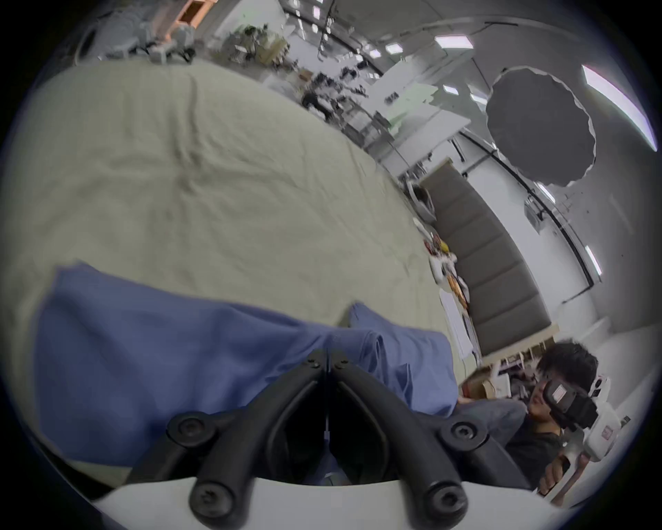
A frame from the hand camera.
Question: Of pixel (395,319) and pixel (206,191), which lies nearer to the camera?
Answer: pixel (206,191)

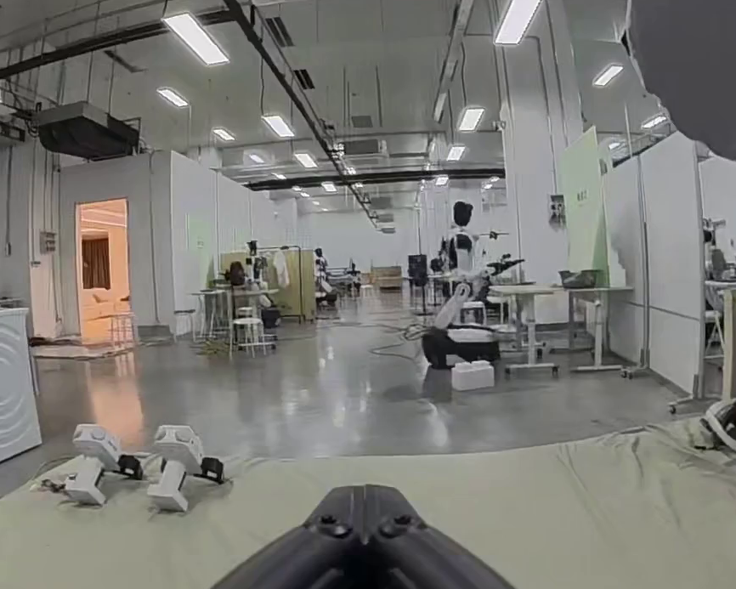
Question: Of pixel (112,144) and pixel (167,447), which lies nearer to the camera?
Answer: pixel (167,447)

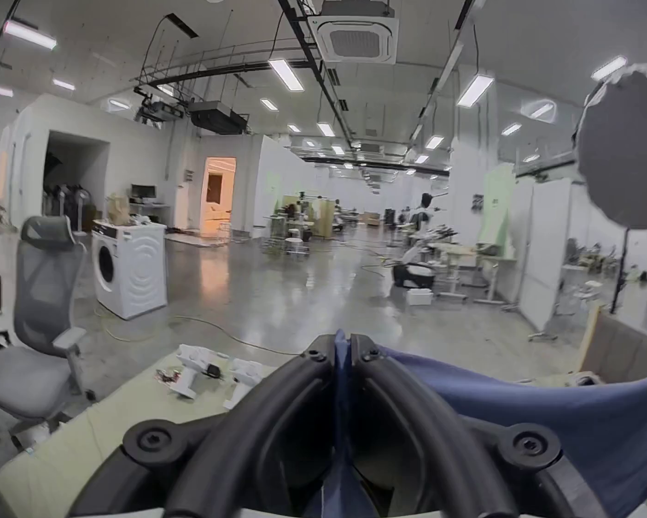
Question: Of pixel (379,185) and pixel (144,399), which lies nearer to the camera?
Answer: pixel (144,399)

